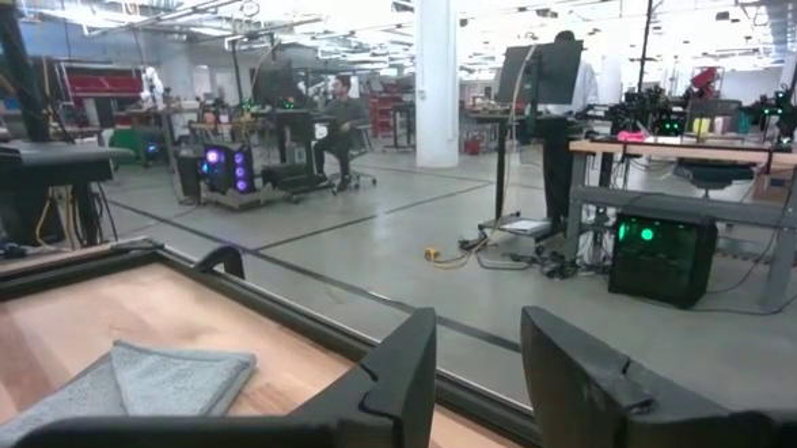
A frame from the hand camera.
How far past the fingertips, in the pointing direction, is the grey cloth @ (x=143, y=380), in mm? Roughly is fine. about 221 millimetres
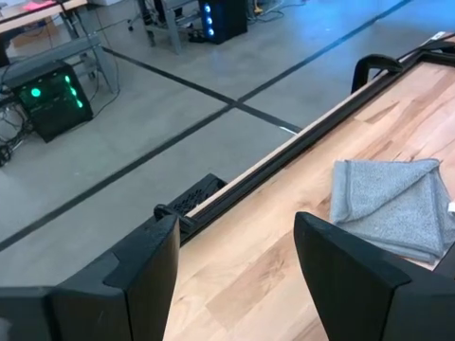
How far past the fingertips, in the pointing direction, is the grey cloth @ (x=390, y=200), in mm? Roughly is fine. about 303 millimetres
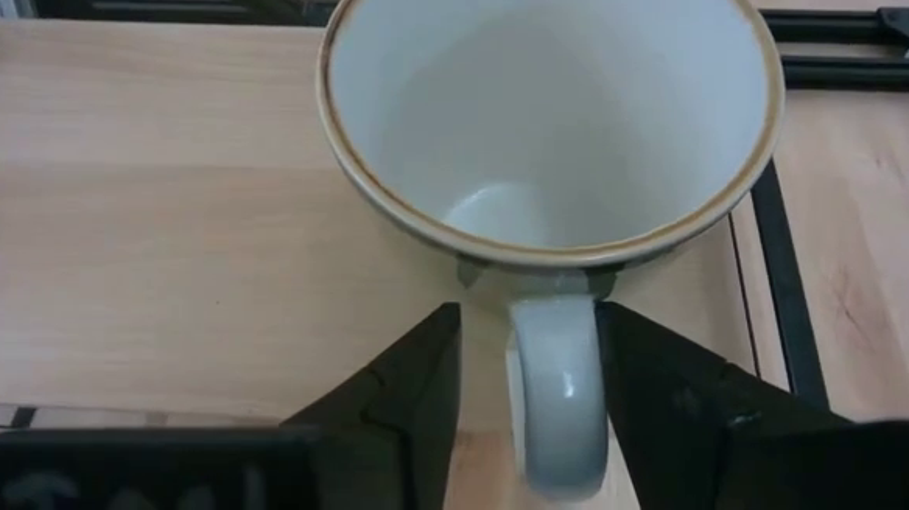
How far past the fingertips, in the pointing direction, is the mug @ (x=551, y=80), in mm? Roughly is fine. about 73 millimetres
